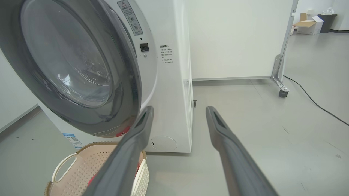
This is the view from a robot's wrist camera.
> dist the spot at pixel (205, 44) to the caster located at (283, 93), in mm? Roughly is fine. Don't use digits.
Five hundred fifty-eight millimetres
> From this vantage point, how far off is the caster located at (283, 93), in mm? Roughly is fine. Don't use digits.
Seven hundred ninety-nine millimetres
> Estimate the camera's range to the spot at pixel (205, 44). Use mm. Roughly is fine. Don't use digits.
Eight hundred twenty-eight millimetres
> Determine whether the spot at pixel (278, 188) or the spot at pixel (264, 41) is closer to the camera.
The spot at pixel (278, 188)
